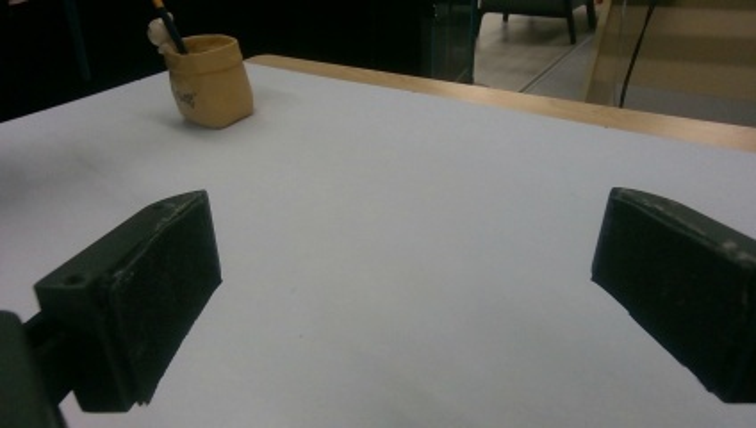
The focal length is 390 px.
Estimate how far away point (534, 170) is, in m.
0.297
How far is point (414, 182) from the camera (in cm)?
29.8
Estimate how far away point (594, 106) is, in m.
0.427
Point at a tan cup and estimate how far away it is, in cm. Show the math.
Location: (211, 88)
Edges: (174, 90), (245, 72)
Apparent span = √((245 - 174)² + (90 - 72)²) = 73 px
Physical span ≈ 7.3 cm
Distance = focal length × physical span / apparent span = 390 × 7.3 / 73 = 39.0 cm
